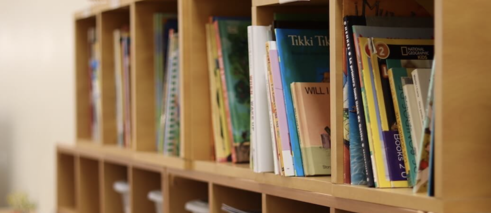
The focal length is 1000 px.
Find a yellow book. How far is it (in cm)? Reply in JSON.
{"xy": [372, 124], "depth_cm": 152.0}
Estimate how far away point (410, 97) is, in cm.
148.2
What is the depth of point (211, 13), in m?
2.034
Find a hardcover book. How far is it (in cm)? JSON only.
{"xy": [301, 69], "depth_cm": 170.9}
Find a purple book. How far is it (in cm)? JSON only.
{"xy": [281, 112], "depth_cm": 169.7}
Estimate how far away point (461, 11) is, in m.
1.394
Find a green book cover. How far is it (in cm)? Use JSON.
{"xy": [235, 82], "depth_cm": 196.4}
